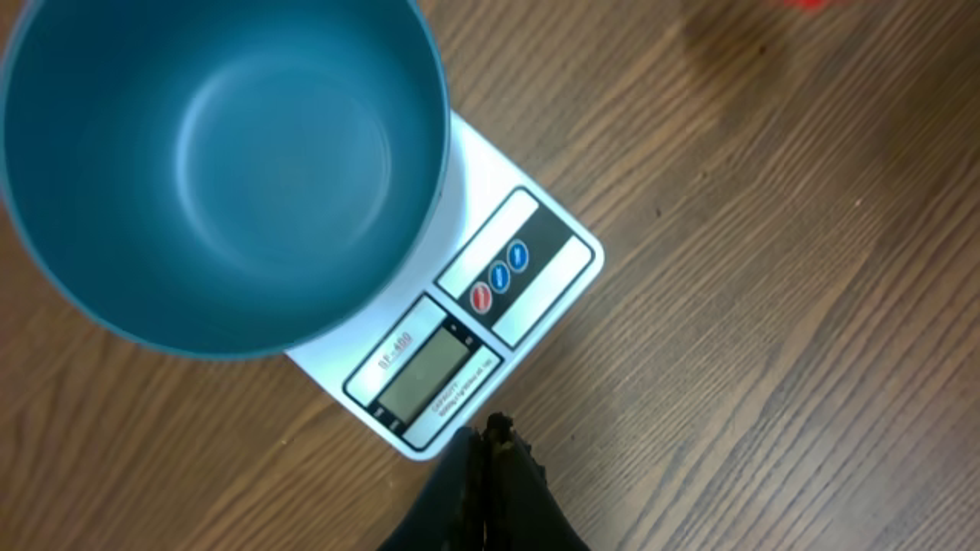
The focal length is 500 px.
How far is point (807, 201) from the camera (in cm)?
27.3
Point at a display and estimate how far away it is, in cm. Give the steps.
Position in the image: (431, 368)
Edges: (392, 412), (456, 338)
Size in pixels = sqrt((456 - 392)**2 + (412 - 338)**2) = 98 px
True size ~ 5.2 cm
Distance = focal length * true size / size in pixels = 500 * 5.2 / 98 = 26.5 cm
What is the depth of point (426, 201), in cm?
19.3
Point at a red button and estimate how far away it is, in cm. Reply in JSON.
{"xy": [481, 299], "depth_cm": 26.0}
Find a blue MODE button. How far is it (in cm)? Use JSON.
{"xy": [518, 250], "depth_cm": 25.9}
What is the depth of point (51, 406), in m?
0.29
